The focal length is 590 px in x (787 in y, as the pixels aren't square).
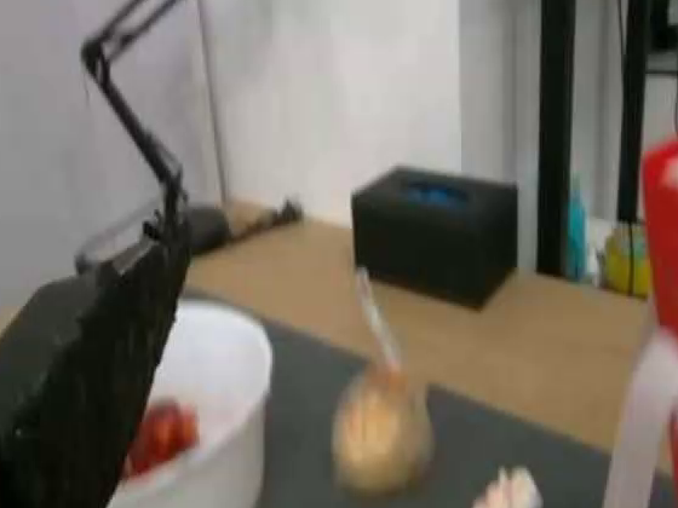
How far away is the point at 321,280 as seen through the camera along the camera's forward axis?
0.873 metres

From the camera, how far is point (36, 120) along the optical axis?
4.307 ft

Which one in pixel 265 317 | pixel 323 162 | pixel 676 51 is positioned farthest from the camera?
pixel 676 51

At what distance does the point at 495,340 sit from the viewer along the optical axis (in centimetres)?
68.6

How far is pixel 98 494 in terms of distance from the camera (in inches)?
3.49

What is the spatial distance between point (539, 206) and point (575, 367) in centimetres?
36.5

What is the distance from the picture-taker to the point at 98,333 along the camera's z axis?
89 mm

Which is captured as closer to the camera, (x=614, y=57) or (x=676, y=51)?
(x=614, y=57)

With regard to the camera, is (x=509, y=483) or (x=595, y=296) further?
(x=595, y=296)

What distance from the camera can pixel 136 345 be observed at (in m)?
0.099

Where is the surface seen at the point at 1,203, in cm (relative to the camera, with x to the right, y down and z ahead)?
(-69.4, -7.8, 127.4)

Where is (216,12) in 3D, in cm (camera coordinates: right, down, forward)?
(-23.1, -34.4, 113.5)

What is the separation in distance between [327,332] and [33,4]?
933mm

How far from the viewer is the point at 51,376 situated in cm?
7.9

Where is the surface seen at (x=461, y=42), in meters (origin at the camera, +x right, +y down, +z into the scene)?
(0.178, -0.228, 0.831)

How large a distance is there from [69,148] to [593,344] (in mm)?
1181

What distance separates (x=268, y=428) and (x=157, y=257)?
0.510m

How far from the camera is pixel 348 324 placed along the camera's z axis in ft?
2.492

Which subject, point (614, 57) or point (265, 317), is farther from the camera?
point (614, 57)

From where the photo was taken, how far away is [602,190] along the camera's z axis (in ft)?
4.454

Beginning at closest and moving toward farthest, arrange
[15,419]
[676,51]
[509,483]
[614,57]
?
[15,419]
[509,483]
[614,57]
[676,51]

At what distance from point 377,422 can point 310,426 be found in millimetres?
117

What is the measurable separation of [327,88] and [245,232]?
0.234m
